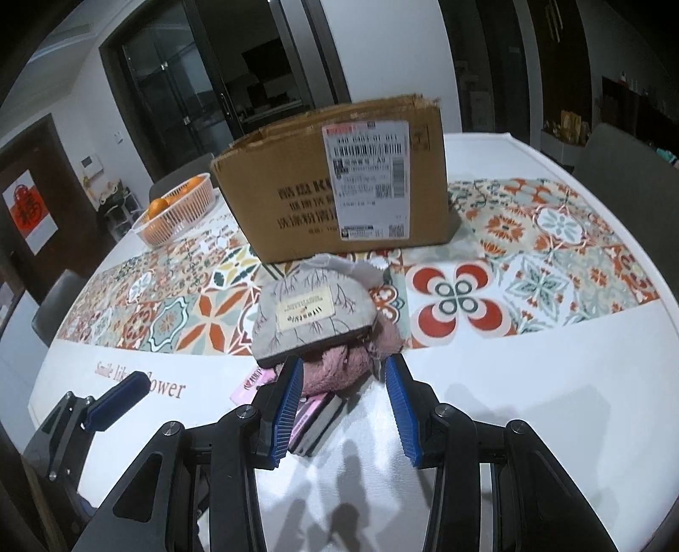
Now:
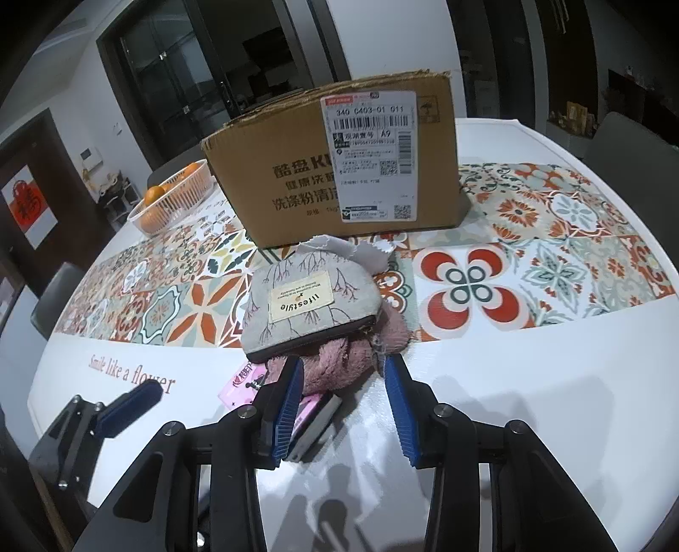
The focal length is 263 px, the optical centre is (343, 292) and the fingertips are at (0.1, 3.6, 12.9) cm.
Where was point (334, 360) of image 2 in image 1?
[335, 364]
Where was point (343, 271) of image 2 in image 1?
[343, 287]
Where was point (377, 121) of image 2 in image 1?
[373, 149]
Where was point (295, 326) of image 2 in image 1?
[300, 335]
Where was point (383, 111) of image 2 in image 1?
[379, 139]
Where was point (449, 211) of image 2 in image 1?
[439, 229]
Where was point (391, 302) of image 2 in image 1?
[385, 314]
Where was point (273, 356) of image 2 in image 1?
[280, 362]
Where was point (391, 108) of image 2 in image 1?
[386, 137]
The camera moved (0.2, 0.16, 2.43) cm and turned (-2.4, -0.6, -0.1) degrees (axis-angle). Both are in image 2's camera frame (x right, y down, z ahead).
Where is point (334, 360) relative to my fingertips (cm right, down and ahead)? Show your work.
Same point in image 1: (335, 364)
Lens distortion: small
Corrected for the turn = (335, 364) rotated by (2.4, 0.6, 0.1) degrees = (338, 352)
Disparity in y = 352 − 360 = -8 px, too small to triangulate
Estimated depth ≈ 14.5 cm
Right of the camera = (x − centre x) × depth / focal length = (334 − 343) × 14.5 / 263 = -0.5 cm
Down from the camera = (y − centre y) × depth / focal length = (360 − 292) × 14.5 / 263 = 3.7 cm
From the fingertips = (right, down, depth) − fingertips = (-0.5, 3.7, 14.5) − (0.1, 3.6, 12.9) = (-0.6, 0.1, 1.6) cm
Would the fingertips close on that exact spot? maybe
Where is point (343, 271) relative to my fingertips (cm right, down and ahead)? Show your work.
Same point in image 1: (343, 287)
Lens distortion: small
Corrected for the turn = (343, 287) rotated by (2.4, 0.6, 0.1) degrees = (346, 276)
Disparity in y = 276 − 271 = 5 px, too small to triangulate
Estimated depth ≈ 18.0 cm
Right of the camera = (x − centre x) × depth / focal length = (343 − 343) × 18.0 / 263 = 0.0 cm
Down from the camera = (y − centre y) × depth / focal length = (271 − 292) × 18.0 / 263 = -1.4 cm
From the fingertips = (right, down, depth) − fingertips = (0.0, -1.4, 18.0) − (0.1, 3.6, 12.9) = (-0.1, -5.0, 5.1) cm
Would the fingertips close on that exact spot? no
